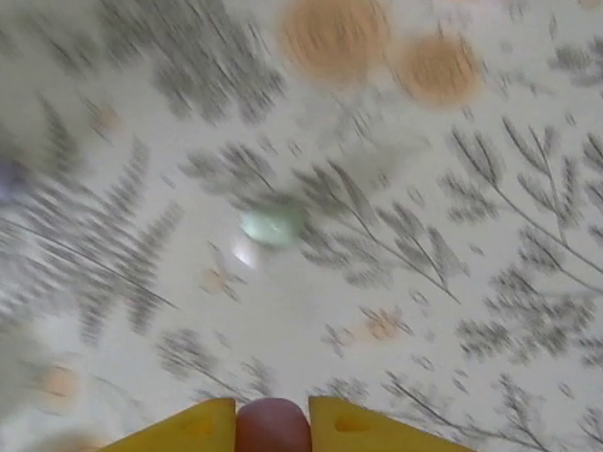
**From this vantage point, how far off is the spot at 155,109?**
That's 20.7 cm.

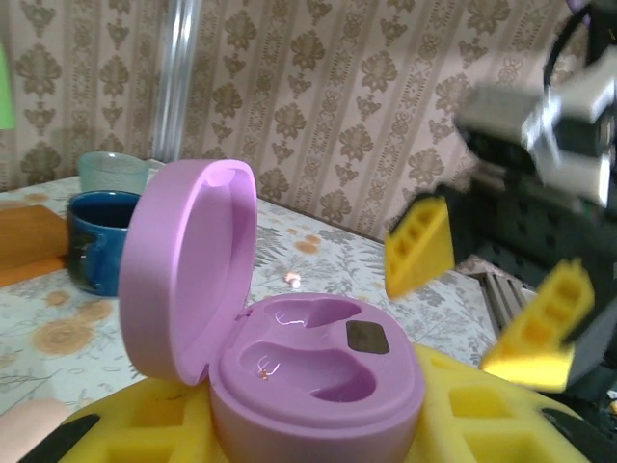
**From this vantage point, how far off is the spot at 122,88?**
That's 67.5 cm.

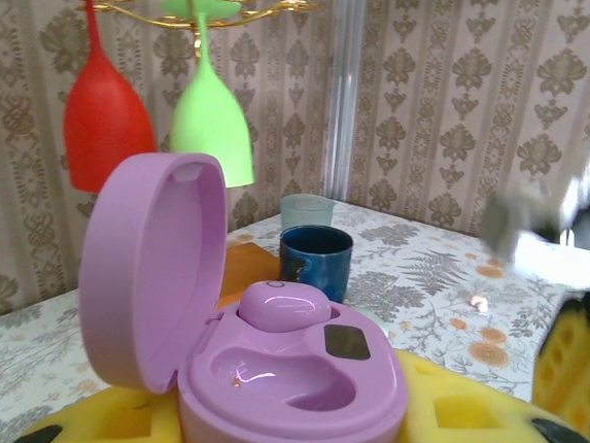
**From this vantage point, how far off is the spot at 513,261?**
That's 15.0 cm.

